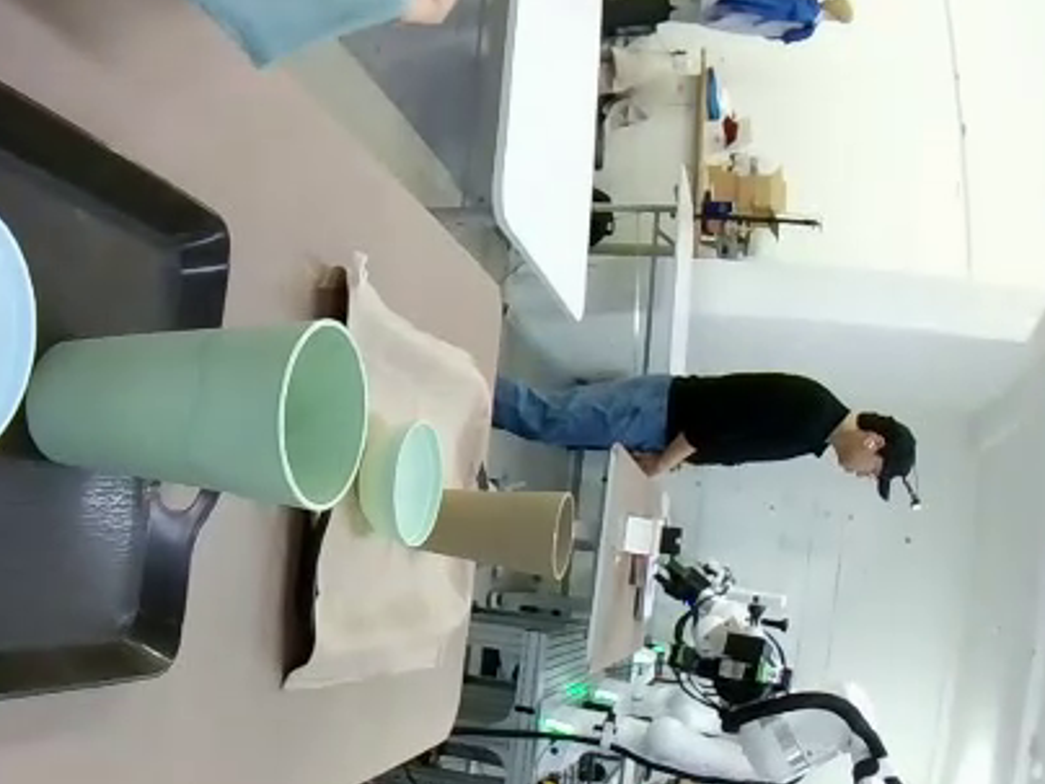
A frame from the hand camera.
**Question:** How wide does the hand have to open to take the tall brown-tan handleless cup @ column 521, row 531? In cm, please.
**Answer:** 7.1

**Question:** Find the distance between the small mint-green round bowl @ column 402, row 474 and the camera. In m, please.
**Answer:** 0.839

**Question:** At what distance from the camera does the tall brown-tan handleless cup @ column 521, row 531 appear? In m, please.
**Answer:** 0.899

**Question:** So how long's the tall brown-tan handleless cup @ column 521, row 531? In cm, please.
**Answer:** 13.3

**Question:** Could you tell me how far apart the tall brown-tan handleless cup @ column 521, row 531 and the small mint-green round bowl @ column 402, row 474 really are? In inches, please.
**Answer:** 5.5

